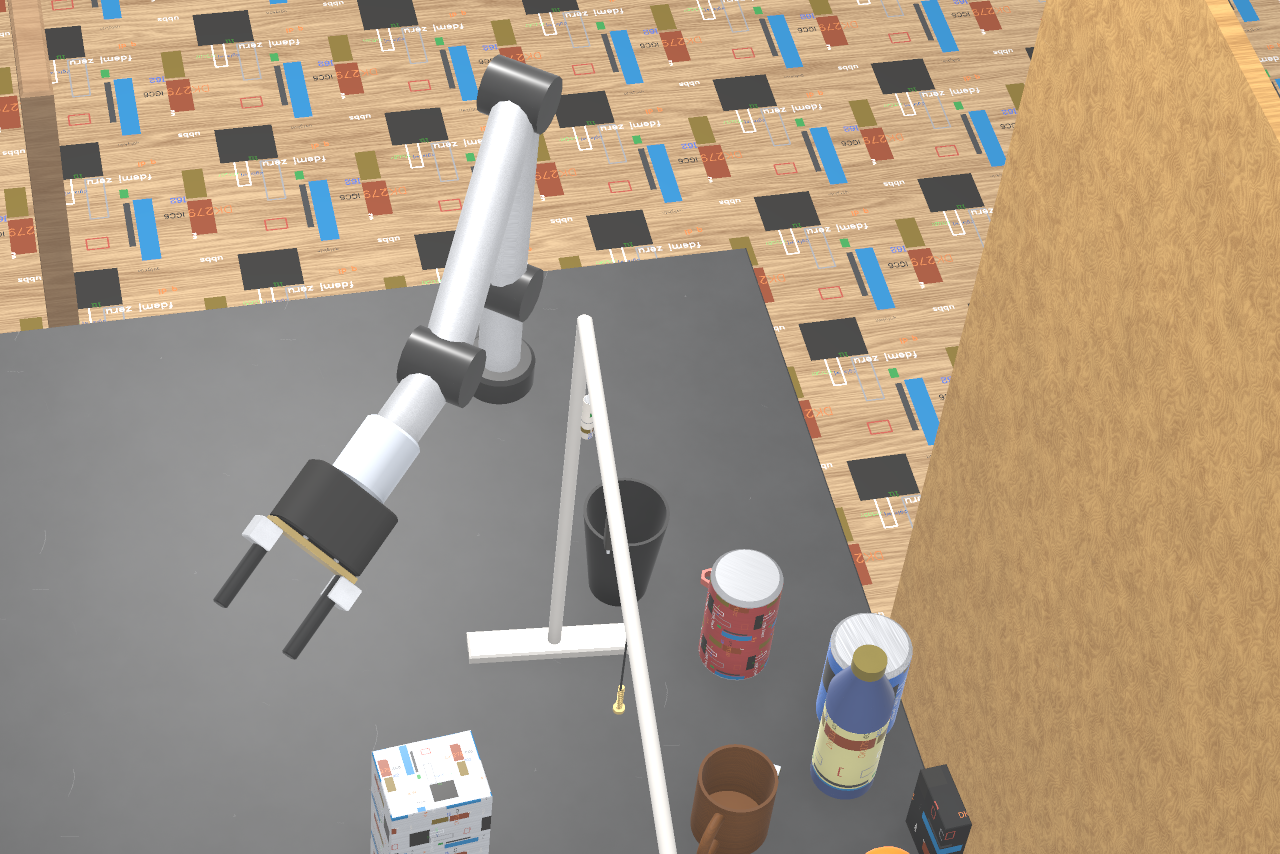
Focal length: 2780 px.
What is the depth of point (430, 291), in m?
2.856
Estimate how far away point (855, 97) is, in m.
4.480
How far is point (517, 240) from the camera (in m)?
2.610
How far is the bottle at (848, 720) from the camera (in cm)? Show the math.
Real size ≈ 5.7 cm
Endpoints: (822, 714), (886, 729)
Apparent size = √((886 − 822)² + (729 − 714)²) = 66 px
Depth = focal length × real size ÷ apparent size = 2780 × 5.7 ÷ 66 = 240.1 cm
